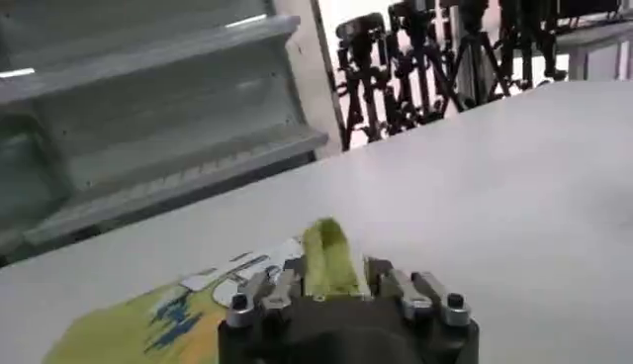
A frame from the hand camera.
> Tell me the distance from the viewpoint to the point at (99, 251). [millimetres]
479 mm
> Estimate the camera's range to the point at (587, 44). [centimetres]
134.0 cm
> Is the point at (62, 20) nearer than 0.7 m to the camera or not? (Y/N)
N
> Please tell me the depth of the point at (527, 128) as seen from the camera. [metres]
0.516 m
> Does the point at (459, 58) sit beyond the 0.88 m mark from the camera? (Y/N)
Y
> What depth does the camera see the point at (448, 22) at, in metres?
1.460 m
